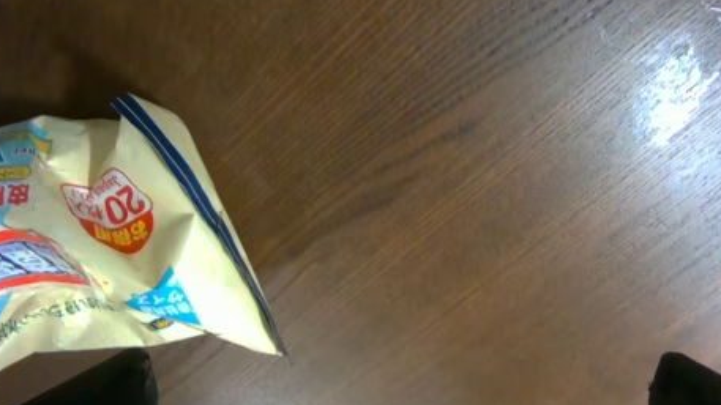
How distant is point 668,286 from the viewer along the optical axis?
0.277 m

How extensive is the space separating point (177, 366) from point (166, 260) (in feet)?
0.391

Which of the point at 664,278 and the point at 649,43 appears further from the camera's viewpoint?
the point at 664,278

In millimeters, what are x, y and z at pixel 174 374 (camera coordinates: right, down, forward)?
(-103, 96, 295)

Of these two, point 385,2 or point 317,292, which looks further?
point 317,292

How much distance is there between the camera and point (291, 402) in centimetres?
30.8

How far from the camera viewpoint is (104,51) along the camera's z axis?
0.699 ft

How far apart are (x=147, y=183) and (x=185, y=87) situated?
0.157 ft

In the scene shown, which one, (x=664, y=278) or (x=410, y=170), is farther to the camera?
(x=664, y=278)

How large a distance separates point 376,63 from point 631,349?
23.1 centimetres

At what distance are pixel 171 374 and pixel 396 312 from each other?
0.131m

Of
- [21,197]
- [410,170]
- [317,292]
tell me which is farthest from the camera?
[317,292]

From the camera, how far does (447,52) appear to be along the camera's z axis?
215 mm

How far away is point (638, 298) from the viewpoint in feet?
0.922

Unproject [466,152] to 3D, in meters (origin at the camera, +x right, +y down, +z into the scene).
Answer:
(0.050, -0.024, 0.237)

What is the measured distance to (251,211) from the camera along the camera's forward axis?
0.249 metres

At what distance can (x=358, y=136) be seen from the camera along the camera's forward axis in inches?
9.14

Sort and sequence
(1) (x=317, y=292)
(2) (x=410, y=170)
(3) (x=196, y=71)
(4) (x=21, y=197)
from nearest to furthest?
1. (4) (x=21, y=197)
2. (3) (x=196, y=71)
3. (2) (x=410, y=170)
4. (1) (x=317, y=292)

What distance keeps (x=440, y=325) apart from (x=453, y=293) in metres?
0.022

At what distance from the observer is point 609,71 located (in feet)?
0.722

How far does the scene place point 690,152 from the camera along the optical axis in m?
0.239

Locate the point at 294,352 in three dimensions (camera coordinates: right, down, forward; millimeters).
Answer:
(-36, 83, 290)

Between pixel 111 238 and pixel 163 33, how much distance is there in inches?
3.29
